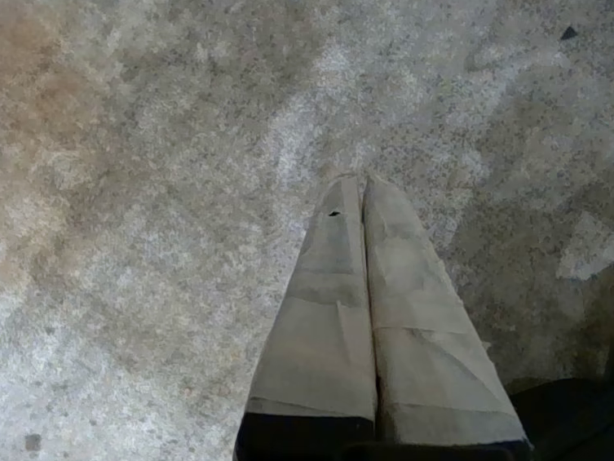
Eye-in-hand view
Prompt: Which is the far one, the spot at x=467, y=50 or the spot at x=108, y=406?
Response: spot at x=108, y=406

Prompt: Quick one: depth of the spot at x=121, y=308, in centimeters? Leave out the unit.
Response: 53.2

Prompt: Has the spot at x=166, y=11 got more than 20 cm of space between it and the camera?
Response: Yes

